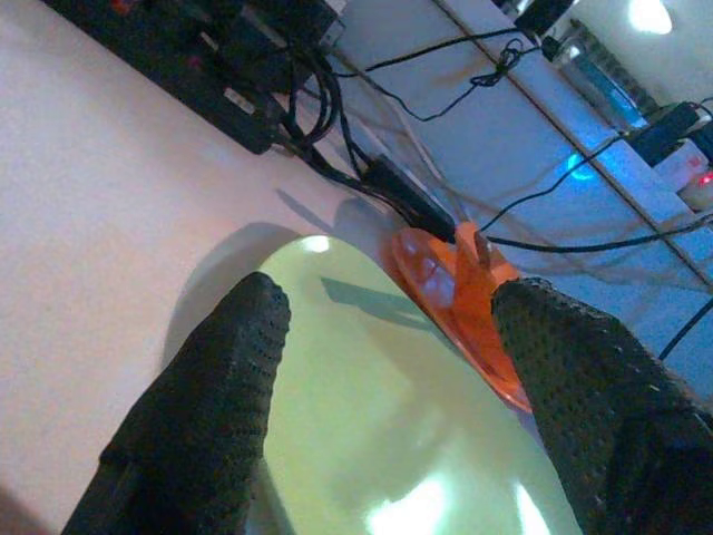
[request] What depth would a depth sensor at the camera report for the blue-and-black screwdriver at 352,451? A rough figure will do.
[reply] The camera can't see the blue-and-black screwdriver from here.
[request] closer to camera: the point at 244,287 or the point at 564,358?
[reply] The point at 564,358
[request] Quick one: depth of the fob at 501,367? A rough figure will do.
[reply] I can't see the fob here.
